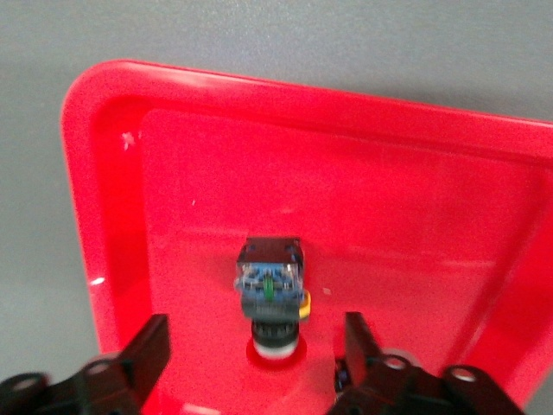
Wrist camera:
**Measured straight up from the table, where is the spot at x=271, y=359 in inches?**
1.1 in

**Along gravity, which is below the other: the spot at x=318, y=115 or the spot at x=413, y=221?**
the spot at x=413, y=221

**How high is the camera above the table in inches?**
6.6 in

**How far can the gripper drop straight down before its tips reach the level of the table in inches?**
2.0 in

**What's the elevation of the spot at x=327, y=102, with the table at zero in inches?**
1.0 in

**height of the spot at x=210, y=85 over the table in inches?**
0.9 in

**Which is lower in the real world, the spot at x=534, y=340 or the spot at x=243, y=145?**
the spot at x=243, y=145

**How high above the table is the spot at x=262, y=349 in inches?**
1.2 in

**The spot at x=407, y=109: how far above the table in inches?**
1.0 in

